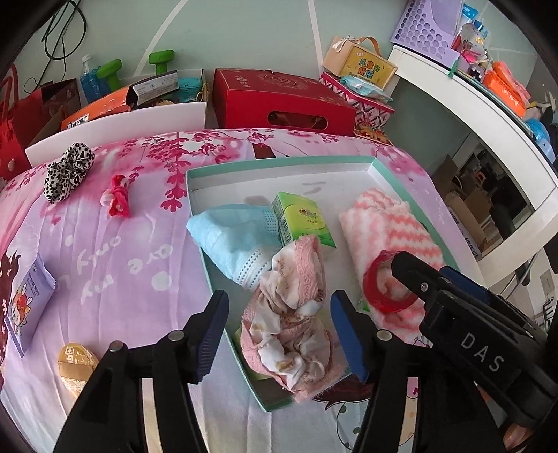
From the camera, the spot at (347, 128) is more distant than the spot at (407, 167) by 3.2 inches.
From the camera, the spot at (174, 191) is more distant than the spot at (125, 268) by 2.5 inches.
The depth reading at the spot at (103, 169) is 8.5 inches.
